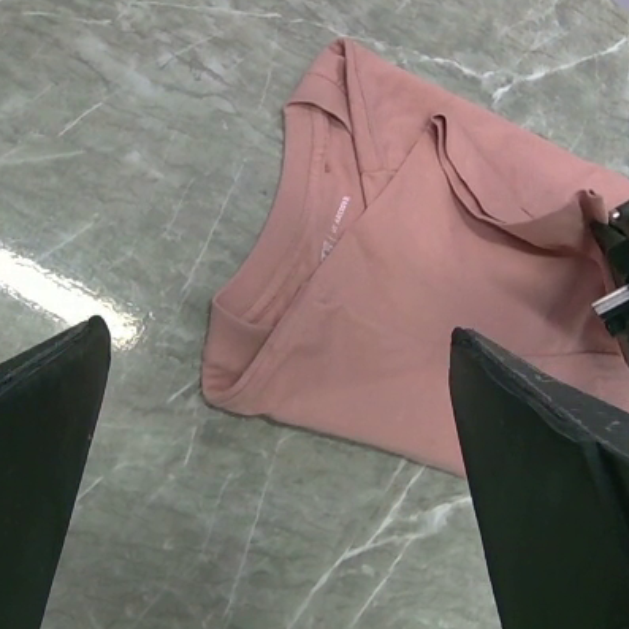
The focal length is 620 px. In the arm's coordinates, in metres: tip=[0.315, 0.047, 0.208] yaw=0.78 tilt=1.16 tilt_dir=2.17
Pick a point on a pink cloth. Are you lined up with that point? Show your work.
Pink cloth: pixel (425, 217)
Spot straight below the gripper: (148, 381)
Offset right in the image ≈ 0.163 m
Offset up in the image ≈ 0.106 m
Image right, in the arm's axes = (cos(yaw), sin(yaw)) = (cos(0.78), sin(0.78)) = (0.711, 0.703)
Image up, in the arm's axes = (-sin(yaw), cos(yaw)) = (-0.703, 0.711)
Move = offset right × image right + offset up × image up = 0.163 × (0.711, 0.703) + 0.106 × (-0.703, 0.711) = (0.041, 0.190) m
Goal = tip + move = (0.315, 0.047) + (0.041, 0.190) = (0.356, 0.237) m
Distance to move = √(0.041² + 0.190²) = 0.194 m
Lined up (within 0.02 m)? 0.194 ≥ 0.02, so no
